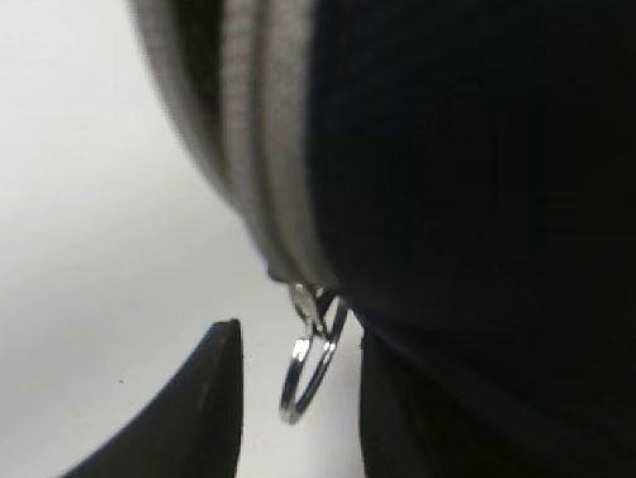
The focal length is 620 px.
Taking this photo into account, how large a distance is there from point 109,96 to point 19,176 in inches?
1.78

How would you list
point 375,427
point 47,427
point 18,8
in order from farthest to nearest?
point 18,8, point 47,427, point 375,427

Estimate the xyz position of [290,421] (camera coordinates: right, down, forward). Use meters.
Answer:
(-0.008, 0.054, 0.186)

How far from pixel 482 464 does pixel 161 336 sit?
0.15 m

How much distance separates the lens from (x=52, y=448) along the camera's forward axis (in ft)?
0.63

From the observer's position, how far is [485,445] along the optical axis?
0.08 meters

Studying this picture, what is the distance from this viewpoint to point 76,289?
21.1cm

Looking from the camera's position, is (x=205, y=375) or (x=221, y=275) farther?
(x=221, y=275)

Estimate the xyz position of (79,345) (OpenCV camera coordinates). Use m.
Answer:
(-0.078, 0.035, 0.203)

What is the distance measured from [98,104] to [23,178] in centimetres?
3.9

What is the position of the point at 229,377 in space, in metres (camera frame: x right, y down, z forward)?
(-0.014, 0.022, 0.099)

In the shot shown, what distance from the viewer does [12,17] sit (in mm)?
264

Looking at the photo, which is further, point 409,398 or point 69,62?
point 69,62

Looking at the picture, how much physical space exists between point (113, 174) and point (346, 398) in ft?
0.38

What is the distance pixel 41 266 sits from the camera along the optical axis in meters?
0.22

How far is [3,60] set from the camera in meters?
0.26

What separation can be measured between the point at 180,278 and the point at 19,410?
0.06 m

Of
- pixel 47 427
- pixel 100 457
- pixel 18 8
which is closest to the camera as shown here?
pixel 100 457

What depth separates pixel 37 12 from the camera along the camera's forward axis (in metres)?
0.26

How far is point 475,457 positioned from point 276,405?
0.394 feet

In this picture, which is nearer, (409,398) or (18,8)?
(409,398)

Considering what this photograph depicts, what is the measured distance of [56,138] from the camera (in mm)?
236

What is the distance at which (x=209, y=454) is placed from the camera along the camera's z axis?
0.08 meters
